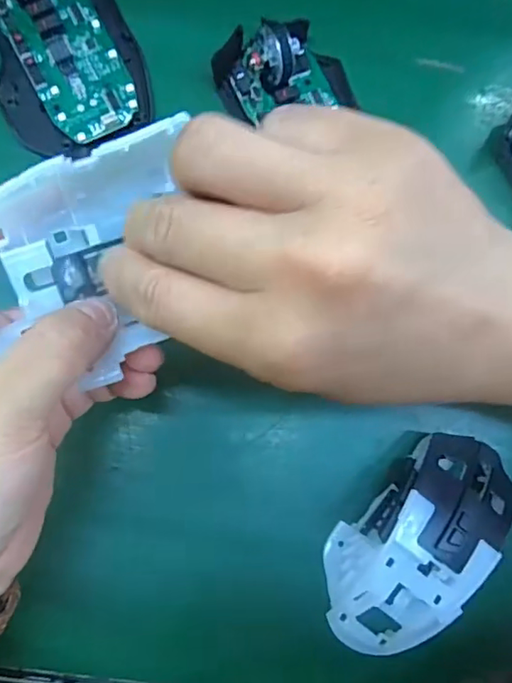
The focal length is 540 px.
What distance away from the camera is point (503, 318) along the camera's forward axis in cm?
15.6

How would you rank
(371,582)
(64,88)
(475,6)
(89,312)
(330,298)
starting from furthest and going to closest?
(475,6) → (64,88) → (371,582) → (89,312) → (330,298)

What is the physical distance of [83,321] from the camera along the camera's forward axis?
0.545 ft

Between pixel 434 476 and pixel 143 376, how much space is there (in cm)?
14.7

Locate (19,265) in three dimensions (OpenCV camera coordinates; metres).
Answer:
(-0.078, -0.024, 0.178)

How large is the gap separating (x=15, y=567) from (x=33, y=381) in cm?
7.4

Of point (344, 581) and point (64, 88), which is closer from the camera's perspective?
point (344, 581)

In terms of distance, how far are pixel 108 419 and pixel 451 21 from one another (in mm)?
309

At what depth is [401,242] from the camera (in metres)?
0.134

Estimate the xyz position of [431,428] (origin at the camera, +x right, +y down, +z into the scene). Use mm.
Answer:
(90, 46, 285)

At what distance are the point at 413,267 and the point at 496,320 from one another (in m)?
0.035

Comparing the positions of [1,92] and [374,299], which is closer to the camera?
[374,299]

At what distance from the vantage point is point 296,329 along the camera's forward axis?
0.130 meters

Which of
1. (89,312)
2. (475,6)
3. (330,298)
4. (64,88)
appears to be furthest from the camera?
(475,6)

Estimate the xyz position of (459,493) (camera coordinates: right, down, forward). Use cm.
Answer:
(9.5, 7.2, 25.5)

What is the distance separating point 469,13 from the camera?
1.157 feet

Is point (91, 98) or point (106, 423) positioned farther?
point (91, 98)

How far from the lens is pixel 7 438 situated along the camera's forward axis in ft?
0.481

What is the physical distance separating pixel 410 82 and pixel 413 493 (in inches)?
10.46

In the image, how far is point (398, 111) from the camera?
383 mm

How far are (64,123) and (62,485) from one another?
7.02 inches

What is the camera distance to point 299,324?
0.426 feet

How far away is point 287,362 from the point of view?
133mm
